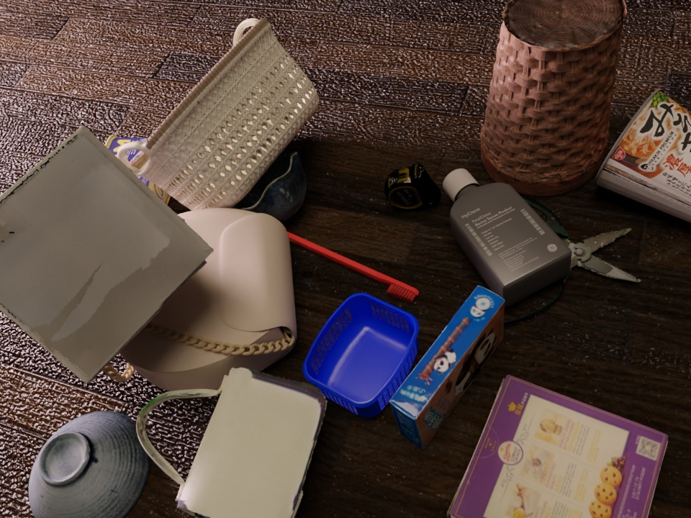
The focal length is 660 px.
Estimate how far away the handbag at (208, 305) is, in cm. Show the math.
Endpoints: (121, 350), (291, 349)
Physical size ≈ 19.3 cm
Size in the image = sqrt((291 - 121)^2 + (350 - 349)^2) = 170 px
Depth = focal length * physical size / size in the image = 660 * 19.3 / 170 = 74.9 cm
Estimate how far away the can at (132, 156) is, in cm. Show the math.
Endpoints: (107, 138), (170, 198)
Physical size ≈ 12.0 cm
Size in the image = sqrt((170 - 107)^2 + (198 - 138)^2) = 87 px
Depth = focal length * physical size / size in the image = 660 * 12.0 / 87 = 91.0 cm
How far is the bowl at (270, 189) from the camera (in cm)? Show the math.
Endpoints: (298, 153), (247, 210)
Physical size ≈ 9.7 cm
Size in the image = sqrt((298 - 247)^2 + (210 - 153)^2) = 76 px
Depth = focal length * physical size / size in the image = 660 * 9.7 / 76 = 84.2 cm
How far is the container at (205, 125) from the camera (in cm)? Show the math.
Endpoints: (291, 57), (162, 190)
Physical size ≈ 23.5 cm
Size in the image = sqrt((291 - 162)^2 + (190 - 57)^2) = 185 px
Depth = focal length * physical size / size in the image = 660 * 23.5 / 185 = 83.8 cm
